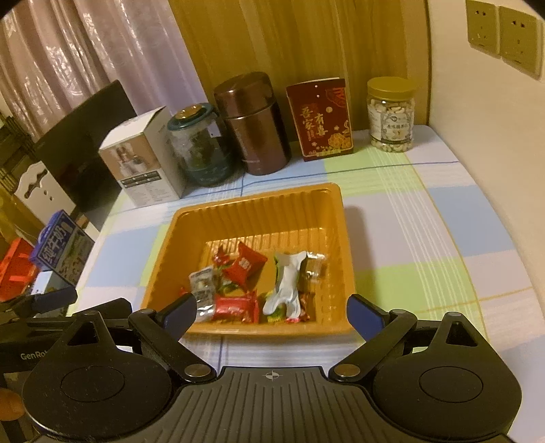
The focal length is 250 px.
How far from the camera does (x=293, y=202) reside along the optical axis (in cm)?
37.1

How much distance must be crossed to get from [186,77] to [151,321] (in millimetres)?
1466

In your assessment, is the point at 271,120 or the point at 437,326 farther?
the point at 271,120

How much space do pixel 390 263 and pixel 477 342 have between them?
11.10 inches

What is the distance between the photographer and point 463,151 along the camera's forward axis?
0.390 metres

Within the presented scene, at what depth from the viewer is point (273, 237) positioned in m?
0.406

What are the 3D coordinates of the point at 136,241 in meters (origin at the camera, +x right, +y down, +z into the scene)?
(-0.289, 0.011, 0.487)

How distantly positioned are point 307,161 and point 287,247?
0.215 m

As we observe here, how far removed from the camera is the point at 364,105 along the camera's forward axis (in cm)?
48.9

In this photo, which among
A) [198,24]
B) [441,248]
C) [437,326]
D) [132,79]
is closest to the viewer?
[437,326]

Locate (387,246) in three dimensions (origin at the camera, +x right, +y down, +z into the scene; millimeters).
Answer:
(165, 15, 341)

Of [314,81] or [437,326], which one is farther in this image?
[314,81]

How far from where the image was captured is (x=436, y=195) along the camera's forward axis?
371mm

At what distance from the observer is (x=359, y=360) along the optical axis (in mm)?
61

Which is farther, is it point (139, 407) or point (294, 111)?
point (294, 111)

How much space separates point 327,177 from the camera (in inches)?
18.26

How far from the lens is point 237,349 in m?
0.304

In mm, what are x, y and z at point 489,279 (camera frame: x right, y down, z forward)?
(304, 61, 257)

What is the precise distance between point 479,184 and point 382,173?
201 millimetres

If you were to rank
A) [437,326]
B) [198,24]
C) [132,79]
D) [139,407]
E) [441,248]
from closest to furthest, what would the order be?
[139,407]
[437,326]
[441,248]
[198,24]
[132,79]

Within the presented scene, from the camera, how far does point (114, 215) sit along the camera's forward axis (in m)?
0.577

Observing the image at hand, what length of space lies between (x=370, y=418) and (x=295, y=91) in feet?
1.476

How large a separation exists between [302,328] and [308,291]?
3.63 inches
